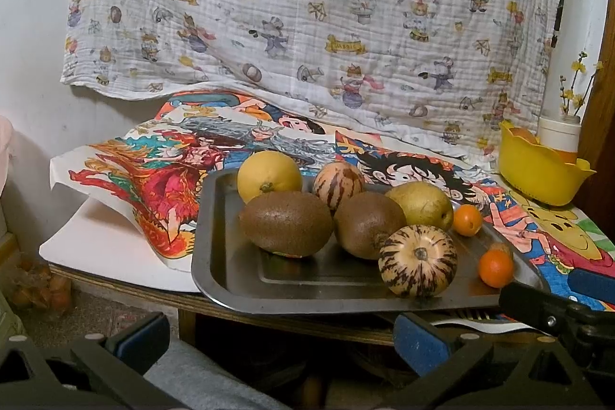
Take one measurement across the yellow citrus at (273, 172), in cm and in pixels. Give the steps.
Physical span ≈ 5.2 cm
Opposite edges: (236, 181), (297, 167)
Span in the image = √((297 − 236)² + (181 − 167)²) = 63 px
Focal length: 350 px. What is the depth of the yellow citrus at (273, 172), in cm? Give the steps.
Distance from the camera = focal length × physical span ÷ span in the image = 350 × 5.2 ÷ 63 = 28.9 cm
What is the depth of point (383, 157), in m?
0.516
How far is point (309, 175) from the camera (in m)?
0.374
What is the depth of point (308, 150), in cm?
48.2
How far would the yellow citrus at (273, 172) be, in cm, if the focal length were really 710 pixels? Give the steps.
Distance from the camera = focal length × physical span ÷ span in the image = 710 × 5.2 ÷ 63 = 58.6 cm
